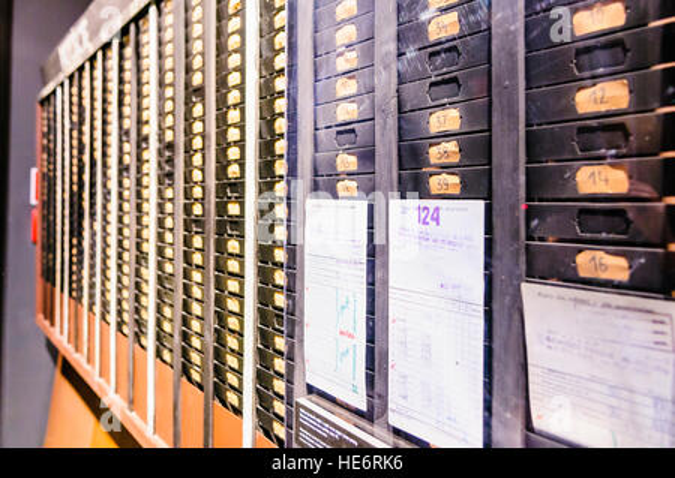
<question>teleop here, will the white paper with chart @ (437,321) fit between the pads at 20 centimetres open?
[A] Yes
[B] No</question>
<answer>A</answer>
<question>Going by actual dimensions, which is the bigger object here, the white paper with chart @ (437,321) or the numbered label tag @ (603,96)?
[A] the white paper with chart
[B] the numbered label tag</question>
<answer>A</answer>
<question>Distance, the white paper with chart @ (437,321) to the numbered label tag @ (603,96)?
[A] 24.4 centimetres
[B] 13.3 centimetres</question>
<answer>A</answer>
